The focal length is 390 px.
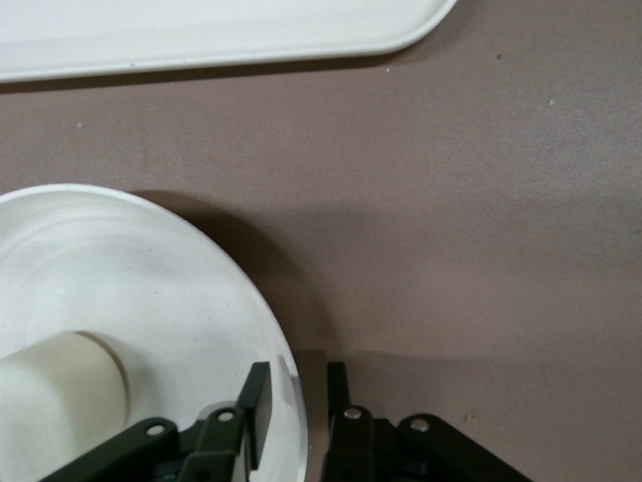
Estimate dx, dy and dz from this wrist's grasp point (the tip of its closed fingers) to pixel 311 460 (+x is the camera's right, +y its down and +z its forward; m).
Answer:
(0.005, 0.042, 0.016)

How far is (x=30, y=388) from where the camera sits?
5.89 inches

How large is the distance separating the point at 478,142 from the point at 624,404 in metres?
0.121

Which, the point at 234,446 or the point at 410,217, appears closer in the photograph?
the point at 234,446

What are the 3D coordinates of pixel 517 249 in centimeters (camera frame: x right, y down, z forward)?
(7.8, 0.3, 15.5)

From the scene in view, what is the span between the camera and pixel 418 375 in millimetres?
167

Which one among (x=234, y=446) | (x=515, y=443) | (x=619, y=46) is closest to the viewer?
(x=234, y=446)

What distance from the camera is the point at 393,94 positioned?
156 millimetres

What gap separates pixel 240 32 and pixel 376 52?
0.058 meters

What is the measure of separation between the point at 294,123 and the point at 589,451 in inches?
7.23

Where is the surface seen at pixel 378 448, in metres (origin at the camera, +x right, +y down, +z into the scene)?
(0.015, 0.057, 0.106)

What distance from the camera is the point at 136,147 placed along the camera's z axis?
0.177 metres

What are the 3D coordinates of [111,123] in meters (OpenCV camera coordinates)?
(-0.097, -0.055, 0.177)

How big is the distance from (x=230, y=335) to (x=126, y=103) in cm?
11.5

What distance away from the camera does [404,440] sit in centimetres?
10.6

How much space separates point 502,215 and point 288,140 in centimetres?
9.3

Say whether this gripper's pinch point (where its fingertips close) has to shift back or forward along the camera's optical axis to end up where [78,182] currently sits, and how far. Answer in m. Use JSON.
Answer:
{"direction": "forward", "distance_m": 0.020}

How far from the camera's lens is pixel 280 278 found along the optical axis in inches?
6.78

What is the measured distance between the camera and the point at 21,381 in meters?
0.150

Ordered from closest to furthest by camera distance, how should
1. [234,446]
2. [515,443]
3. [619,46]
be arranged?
1. [234,446]
2. [619,46]
3. [515,443]

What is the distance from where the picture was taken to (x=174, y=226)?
0.512 feet

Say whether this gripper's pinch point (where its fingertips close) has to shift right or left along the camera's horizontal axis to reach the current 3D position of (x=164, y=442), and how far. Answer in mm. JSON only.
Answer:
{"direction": "left", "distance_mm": 33}

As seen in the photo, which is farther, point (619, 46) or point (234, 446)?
point (619, 46)

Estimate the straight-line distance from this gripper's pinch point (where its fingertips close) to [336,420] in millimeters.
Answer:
52

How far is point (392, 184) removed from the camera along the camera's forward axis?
6.31 inches

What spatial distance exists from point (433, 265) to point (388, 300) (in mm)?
24

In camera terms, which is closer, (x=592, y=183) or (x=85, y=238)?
(x=592, y=183)
